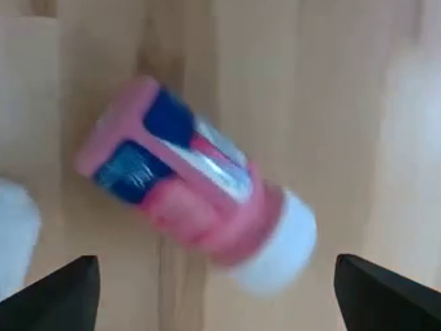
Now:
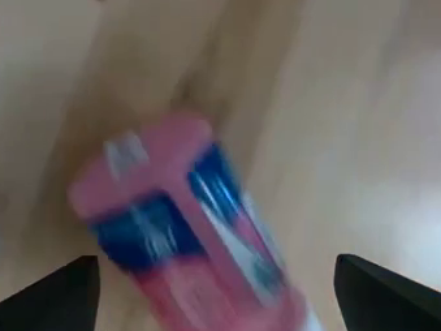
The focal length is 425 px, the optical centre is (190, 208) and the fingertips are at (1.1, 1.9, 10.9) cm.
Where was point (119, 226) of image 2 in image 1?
[109, 173]
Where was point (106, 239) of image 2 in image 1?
[107, 186]
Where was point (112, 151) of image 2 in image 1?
[100, 125]
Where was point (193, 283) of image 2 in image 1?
[177, 199]
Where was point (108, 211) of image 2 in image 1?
[100, 166]
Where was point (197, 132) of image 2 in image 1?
[145, 88]
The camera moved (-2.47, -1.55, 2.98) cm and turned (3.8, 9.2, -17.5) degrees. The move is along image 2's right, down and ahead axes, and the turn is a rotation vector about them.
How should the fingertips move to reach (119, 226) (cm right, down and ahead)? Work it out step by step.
Same point in image 1: (109, 173)
Lens distortion: small
Without the rotation = (109, 173) rotated by (-3.8, -9.2, 17.5) degrees = (48, 166)
Disparity in x = 48 − 119 = -71 px
Pixels from centre = 48 − 190 = -142 px
Depth = (focal length × move right − pixels from centre × move ahead) / disparity = (425 × (-2.47) − (-142) × 2.98) / (-71) = (-1049.75 − (-423.16)) / (-71) = -626.59 / (-71) = 8.8 cm
Right of the camera = (x − centre x) × depth / focal length = (119 − 190) × 8.8 / 425 = -1.5 cm
Down from the camera = (y − centre y) × depth / focal length = (226 − 208) × 8.8 / 425 = 0.4 cm
From the fingertips = (right, down, depth) − fingertips = (-1.5, 0.4, 8.8) − (1.1, 1.9, 10.9) = (-2.6, -1.5, -2.1) cm
Is that point where the fingertips would close? no
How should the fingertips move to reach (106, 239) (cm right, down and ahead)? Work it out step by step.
Same point in image 1: (107, 186)
Lens distortion: small
Without the rotation = (107, 186) rotated by (-3.8, -9.2, 17.5) degrees = (41, 178)
Disparity in x = 41 − 106 = -65 px
Pixels from centre = 41 − 190 = -149 px
Depth = (focal length × move right − pixels from centre × move ahead) / disparity = (425 × (-2.47) − (-149) × 2.98) / (-65) = (-1049.75 − (-444.02)) / (-65) = -605.73 / (-65) = 9.3 cm
Right of the camera = (x − centre x) × depth / focal length = (106 − 190) × 9.3 / 425 = -1.8 cm
Down from the camera = (y − centre y) × depth / focal length = (239 − 208) × 9.3 / 425 = 0.7 cm
From the fingertips = (right, down, depth) − fingertips = (-1.8, 0.7, 9.3) − (1.1, 1.9, 10.9) = (-2.9, -1.2, -1.6) cm
Is that point where the fingertips would close? maybe
